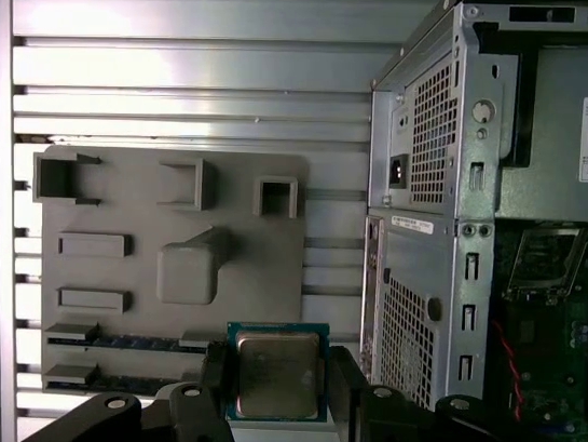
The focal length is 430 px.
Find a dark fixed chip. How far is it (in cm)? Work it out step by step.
Pixel: (279, 387)
Edge pixels: (278, 332), (278, 419)
Size in the image = 419 - 332 = 87 px
Actual size ≈ 3.2 cm
Depth = focal length * actual size / size in the image = 430 * 3.2 / 87 = 15.8 cm
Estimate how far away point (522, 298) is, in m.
0.334
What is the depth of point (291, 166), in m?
0.346
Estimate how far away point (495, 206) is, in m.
0.192
